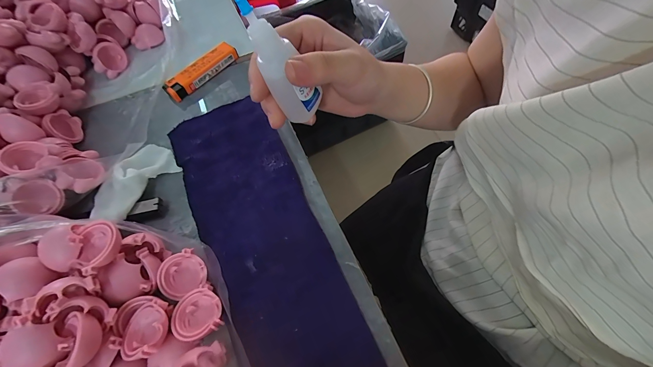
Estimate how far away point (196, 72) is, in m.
0.285
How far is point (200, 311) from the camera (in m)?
0.172
